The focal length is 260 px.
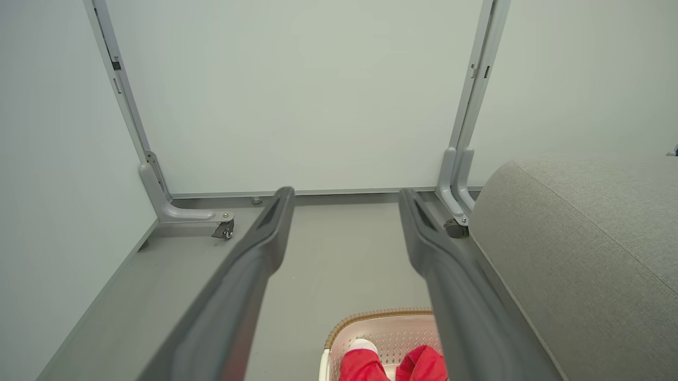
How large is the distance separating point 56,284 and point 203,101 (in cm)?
52.0

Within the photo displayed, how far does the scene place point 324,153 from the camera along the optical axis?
845 millimetres

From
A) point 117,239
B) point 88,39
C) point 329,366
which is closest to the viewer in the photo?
point 329,366

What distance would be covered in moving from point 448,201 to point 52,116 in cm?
101.2

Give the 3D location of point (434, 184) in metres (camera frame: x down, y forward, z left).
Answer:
(0.013, 0.952, -0.355)

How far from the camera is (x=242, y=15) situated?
0.63 meters

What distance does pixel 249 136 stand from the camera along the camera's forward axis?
0.79m

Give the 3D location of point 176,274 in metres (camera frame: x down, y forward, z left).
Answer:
(0.254, 0.685, 0.437)

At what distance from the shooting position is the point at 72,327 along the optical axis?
17.74 inches

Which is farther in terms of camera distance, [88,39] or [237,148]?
[237,148]

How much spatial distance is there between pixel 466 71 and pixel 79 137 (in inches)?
37.98

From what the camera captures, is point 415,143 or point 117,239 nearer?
point 117,239

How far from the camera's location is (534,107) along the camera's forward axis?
2.724 feet

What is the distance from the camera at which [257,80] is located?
712 millimetres

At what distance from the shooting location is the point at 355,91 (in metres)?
0.76

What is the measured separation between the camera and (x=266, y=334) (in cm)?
55.8

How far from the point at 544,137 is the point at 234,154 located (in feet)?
3.48

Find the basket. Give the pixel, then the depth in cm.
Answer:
(381, 328), 45.5 cm
